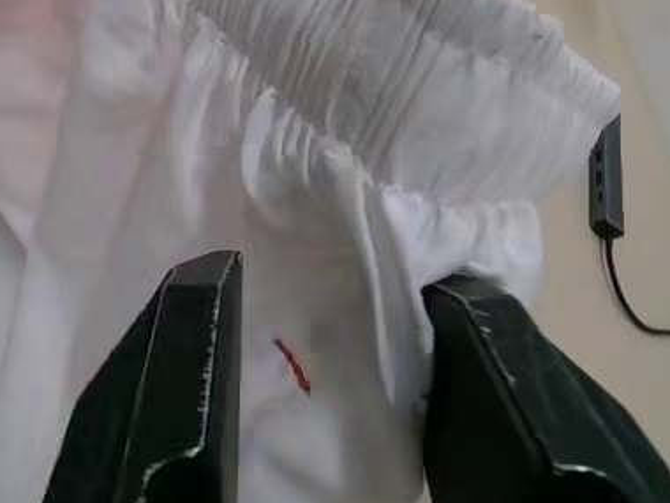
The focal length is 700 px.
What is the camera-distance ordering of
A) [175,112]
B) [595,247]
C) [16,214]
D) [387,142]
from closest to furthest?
[387,142], [175,112], [16,214], [595,247]

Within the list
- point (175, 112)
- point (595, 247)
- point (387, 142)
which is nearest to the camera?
point (387, 142)

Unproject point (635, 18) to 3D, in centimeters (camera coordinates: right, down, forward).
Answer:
(27.1, -21.1, 64.9)

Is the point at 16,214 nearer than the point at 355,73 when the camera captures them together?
No

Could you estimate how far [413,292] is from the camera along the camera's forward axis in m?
0.081

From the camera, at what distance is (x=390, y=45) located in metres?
0.083

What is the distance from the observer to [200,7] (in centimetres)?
10.5

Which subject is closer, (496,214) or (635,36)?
(496,214)

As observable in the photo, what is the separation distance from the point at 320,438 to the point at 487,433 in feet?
0.100

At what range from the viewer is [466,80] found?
82 mm

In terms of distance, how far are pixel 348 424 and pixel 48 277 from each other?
125mm

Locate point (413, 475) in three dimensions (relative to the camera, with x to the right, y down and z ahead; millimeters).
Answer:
(9, 27, 85)

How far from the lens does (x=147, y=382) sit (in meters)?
0.066

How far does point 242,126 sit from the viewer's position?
0.335 ft

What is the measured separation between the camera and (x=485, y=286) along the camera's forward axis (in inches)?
3.23

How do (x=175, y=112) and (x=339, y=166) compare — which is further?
(x=175, y=112)

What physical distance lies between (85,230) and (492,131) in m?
0.111

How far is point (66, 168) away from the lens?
0.516ft

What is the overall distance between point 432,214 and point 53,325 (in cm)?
13.6

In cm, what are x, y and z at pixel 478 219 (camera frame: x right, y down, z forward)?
(1.8, -0.4, 9.0)

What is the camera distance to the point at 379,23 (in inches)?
3.32

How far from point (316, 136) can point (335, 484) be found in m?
0.046

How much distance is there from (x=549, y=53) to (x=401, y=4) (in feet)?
0.059
